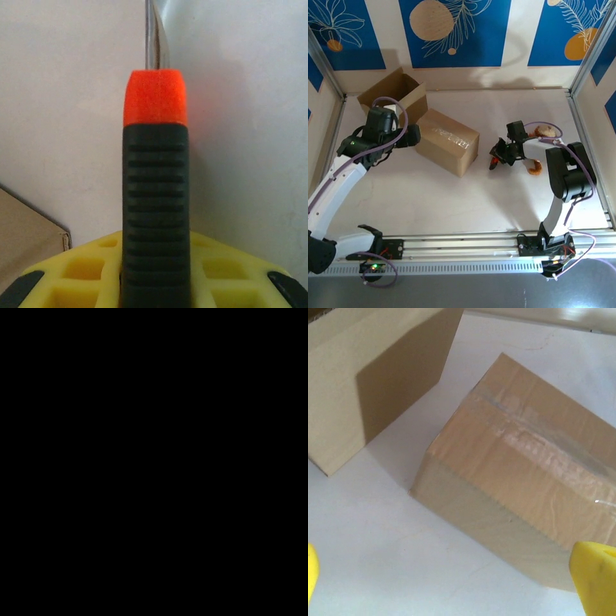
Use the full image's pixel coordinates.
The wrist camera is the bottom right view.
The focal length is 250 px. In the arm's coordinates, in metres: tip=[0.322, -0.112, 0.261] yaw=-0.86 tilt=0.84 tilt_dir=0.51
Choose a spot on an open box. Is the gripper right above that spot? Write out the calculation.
Open box: pixel (342, 391)
Spot straight below the gripper: (401, 558)
Offset right in the image ~ -0.065 m
Offset up in the image ~ 0.130 m
Image right, in the arm's axes = (cos(yaw), sin(yaw)) = (cos(-0.86), sin(-0.86)) = (0.652, -0.758)
Image up, in the arm's axes = (-sin(yaw), cos(yaw)) = (0.758, 0.652)
Move = offset right * image right + offset up * image up = -0.065 * (0.652, -0.758) + 0.130 * (0.758, 0.652) = (0.056, 0.134) m
New position = tip + move = (0.322, -0.112) + (0.056, 0.134) = (0.378, 0.022) m
Distance to move = sqrt(0.056**2 + 0.134**2) = 0.145 m
Lined up (within 0.02 m)? 0.145 >= 0.02, so no
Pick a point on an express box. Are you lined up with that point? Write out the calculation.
Express box: pixel (535, 475)
Spot straight below the gripper: (401, 558)
Offset right in the image ~ 0.095 m
Offset up in the image ~ 0.061 m
Image right, in the arm's axes = (cos(yaw), sin(yaw)) = (cos(-0.86), sin(-0.86)) = (0.652, -0.758)
Image up, in the arm's axes = (-sin(yaw), cos(yaw)) = (0.758, 0.652)
Move = offset right * image right + offset up * image up = 0.095 * (0.652, -0.758) + 0.061 * (0.758, 0.652) = (0.108, -0.032) m
New position = tip + move = (0.322, -0.112) + (0.108, -0.032) = (0.430, -0.144) m
Distance to move = sqrt(0.108**2 + (-0.032)**2) = 0.113 m
Lined up (within 0.02 m)? 0.113 >= 0.02, so no
